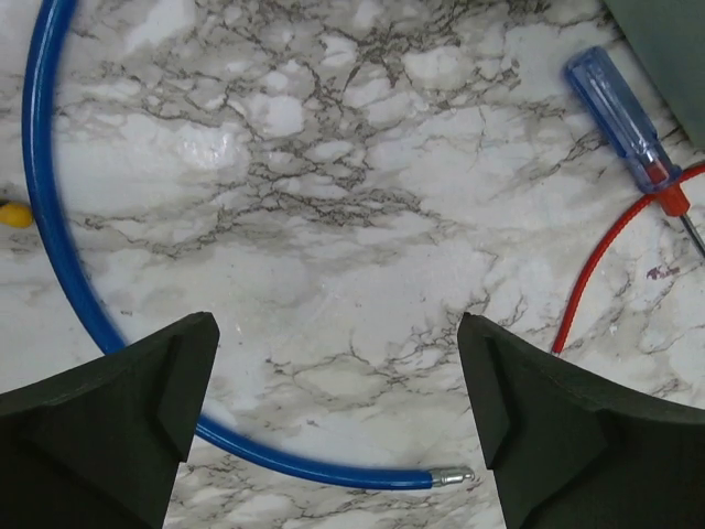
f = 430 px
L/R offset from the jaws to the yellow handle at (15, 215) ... left 6 in
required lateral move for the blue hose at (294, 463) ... left
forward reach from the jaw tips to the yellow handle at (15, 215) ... 3 in
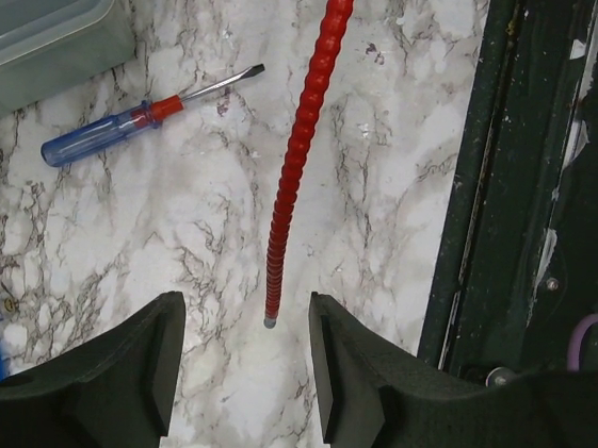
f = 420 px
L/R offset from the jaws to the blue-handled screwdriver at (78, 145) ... left 6 in
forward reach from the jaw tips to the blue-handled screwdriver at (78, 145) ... 8 in
